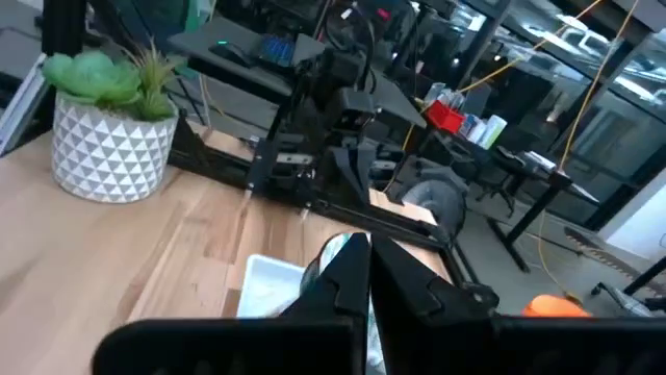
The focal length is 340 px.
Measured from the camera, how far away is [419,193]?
218.1 cm

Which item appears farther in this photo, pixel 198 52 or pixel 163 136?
pixel 198 52

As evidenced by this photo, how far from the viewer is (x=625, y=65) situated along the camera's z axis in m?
3.73

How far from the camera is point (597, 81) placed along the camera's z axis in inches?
150.21

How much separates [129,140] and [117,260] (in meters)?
0.14

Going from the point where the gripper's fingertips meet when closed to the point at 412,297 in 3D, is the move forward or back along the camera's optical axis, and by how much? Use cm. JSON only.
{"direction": "back", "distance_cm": 4.5}

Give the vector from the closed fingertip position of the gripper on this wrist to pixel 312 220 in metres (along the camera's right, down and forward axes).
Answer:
(-0.058, 0.042, 0.514)

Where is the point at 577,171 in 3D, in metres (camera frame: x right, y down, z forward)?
(3.099, -0.212, 4.312)

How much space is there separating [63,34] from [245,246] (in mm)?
374

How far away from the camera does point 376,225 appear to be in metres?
0.69

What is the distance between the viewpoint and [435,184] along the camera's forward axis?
2163 mm

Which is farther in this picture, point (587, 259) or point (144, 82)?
point (587, 259)

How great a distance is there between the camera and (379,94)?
1182mm

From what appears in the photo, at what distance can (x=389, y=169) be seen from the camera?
18.57 inches

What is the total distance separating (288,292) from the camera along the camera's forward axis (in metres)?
0.26

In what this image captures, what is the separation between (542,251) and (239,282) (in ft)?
12.86

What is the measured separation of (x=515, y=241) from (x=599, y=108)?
6.695 feet

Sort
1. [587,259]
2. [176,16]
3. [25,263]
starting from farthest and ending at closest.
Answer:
[587,259] > [176,16] > [25,263]

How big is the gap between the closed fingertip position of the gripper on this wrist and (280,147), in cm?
29.2

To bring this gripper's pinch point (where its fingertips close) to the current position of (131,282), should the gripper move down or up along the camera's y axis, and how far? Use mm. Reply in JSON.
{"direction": "down", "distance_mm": 87}

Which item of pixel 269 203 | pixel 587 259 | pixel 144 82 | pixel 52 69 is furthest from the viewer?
pixel 587 259

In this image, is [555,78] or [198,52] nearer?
[198,52]

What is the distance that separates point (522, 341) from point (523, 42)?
458.8 centimetres

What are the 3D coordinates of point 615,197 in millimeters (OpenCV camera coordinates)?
(3724, 131, 4456)

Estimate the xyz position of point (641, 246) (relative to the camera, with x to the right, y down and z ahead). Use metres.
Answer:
(4.143, 0.801, 4.535)

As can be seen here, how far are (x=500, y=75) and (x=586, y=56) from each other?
3.477 ft

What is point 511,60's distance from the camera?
375.0cm
